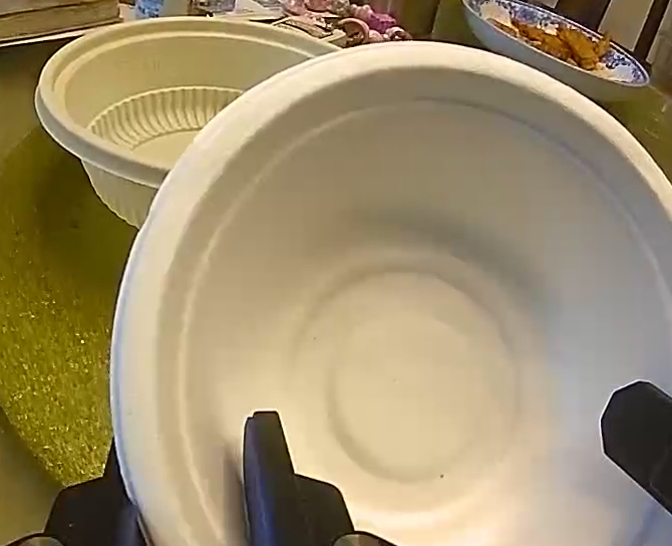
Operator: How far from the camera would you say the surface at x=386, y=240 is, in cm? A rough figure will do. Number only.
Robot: 15
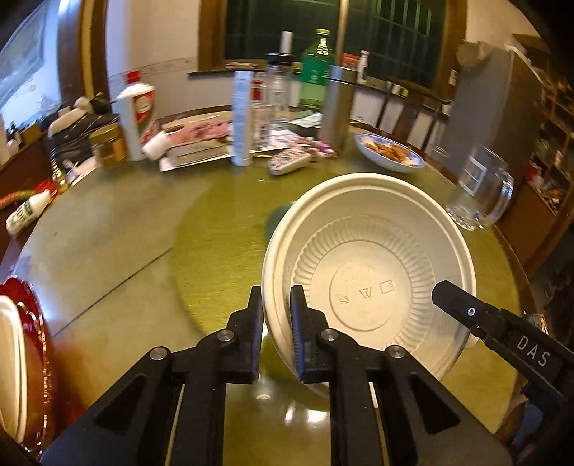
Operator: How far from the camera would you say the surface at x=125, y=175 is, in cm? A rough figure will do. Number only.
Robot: 36
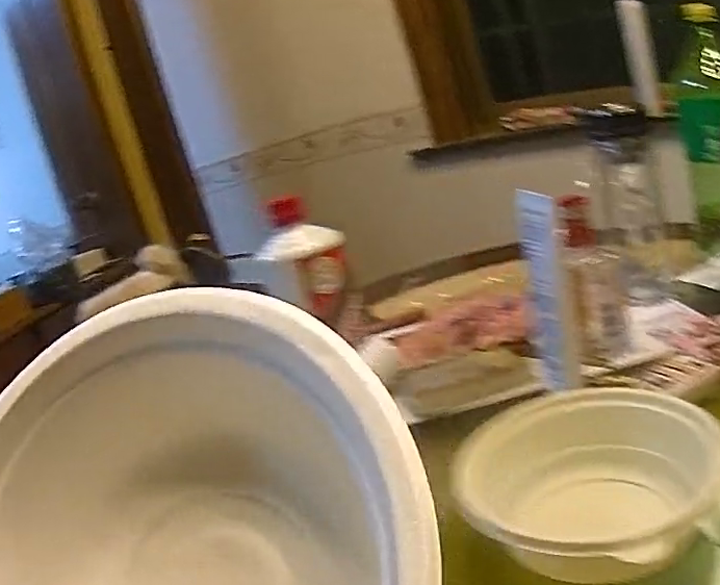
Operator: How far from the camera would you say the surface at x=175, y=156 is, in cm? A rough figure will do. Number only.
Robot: 182
